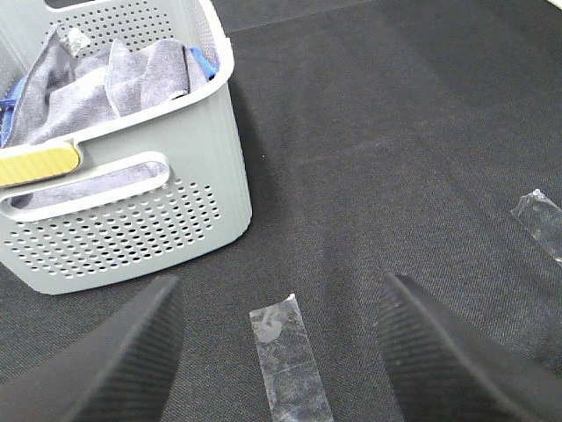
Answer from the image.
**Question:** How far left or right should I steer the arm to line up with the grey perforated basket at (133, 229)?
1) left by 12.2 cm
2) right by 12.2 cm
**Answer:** 1

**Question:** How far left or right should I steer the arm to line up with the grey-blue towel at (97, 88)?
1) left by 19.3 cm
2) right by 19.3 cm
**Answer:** 1

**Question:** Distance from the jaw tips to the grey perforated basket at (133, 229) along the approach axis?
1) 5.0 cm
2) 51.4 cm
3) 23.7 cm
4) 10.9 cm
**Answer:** 3

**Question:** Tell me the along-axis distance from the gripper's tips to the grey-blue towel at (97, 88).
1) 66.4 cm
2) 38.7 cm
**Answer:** 2

